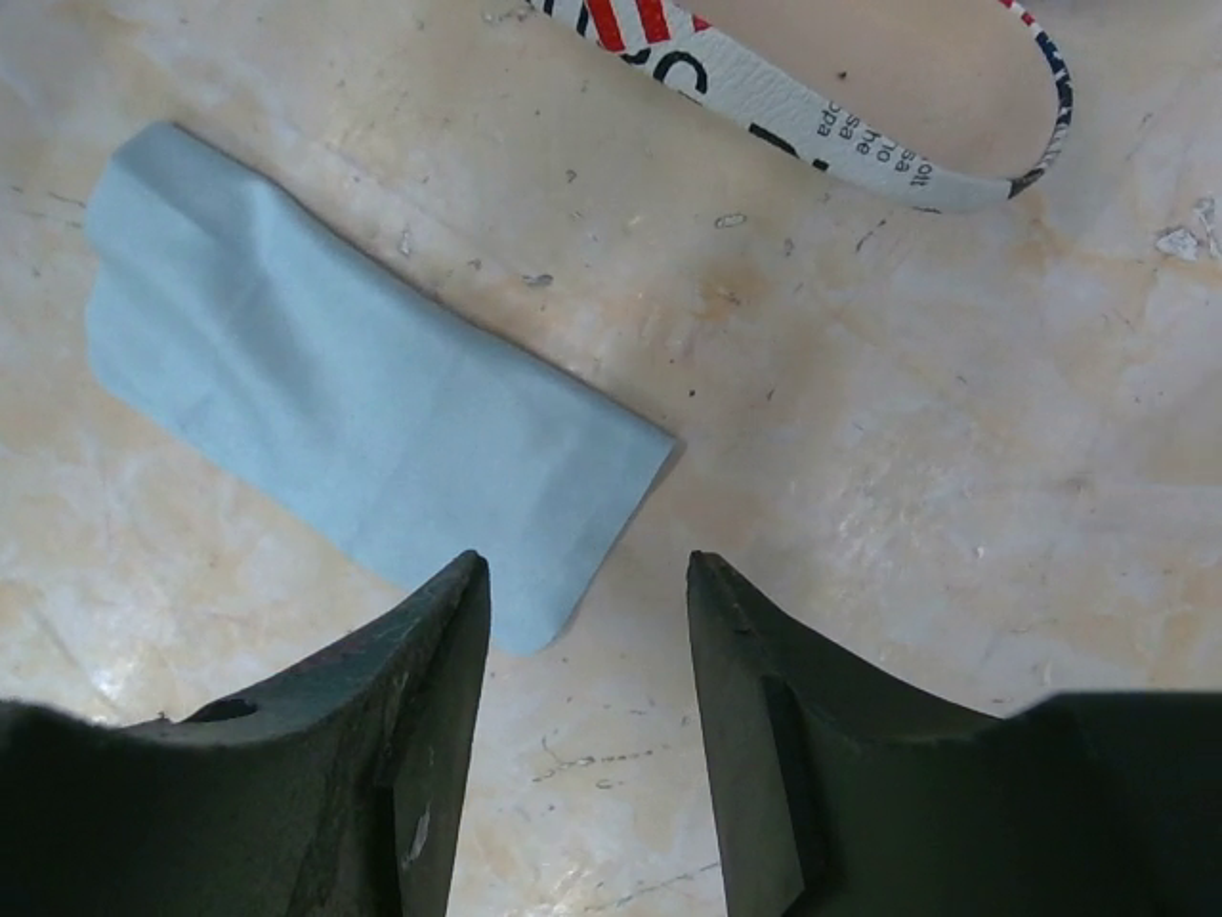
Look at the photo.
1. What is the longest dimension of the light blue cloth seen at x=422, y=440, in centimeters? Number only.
14.6
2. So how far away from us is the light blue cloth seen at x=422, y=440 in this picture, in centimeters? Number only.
17.5
